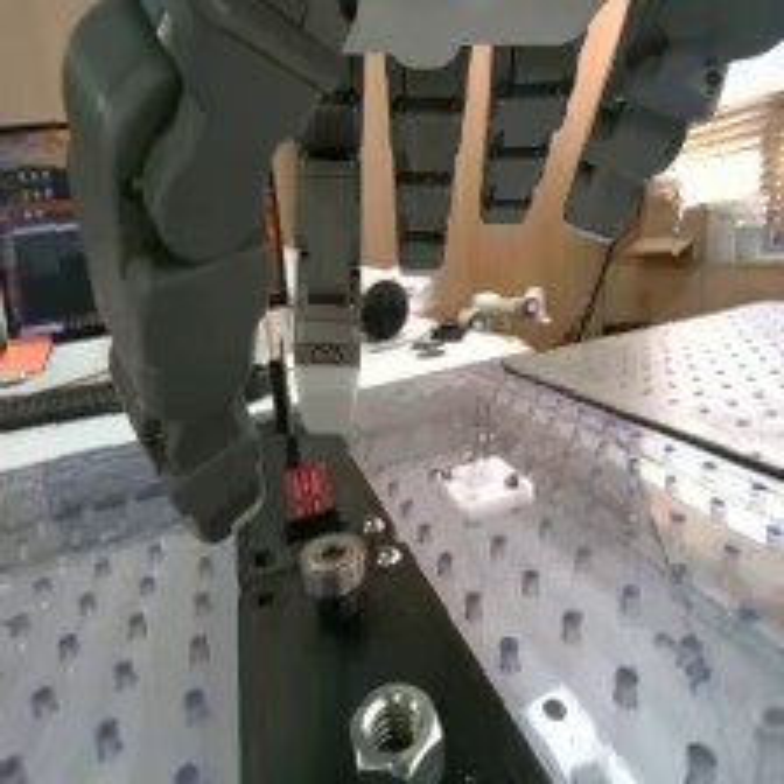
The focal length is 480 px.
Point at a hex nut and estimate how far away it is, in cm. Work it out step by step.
Pixel: (397, 733)
Opposite edges: (351, 733), (442, 733)
Apparent size = 442 - 351 = 91 px
Physical size ≈ 2.0 cm
Distance from the camera = focal length · physical size / apparent size = 480 · 2.0 / 91 = 10.5 cm
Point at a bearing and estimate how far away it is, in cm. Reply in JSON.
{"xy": [334, 568], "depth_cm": 16.2}
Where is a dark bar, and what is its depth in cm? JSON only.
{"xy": [292, 701], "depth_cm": 13.7}
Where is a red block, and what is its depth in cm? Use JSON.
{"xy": [309, 491], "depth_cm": 22.3}
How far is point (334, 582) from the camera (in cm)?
16.1
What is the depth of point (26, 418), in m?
0.767
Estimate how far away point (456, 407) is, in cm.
38.2
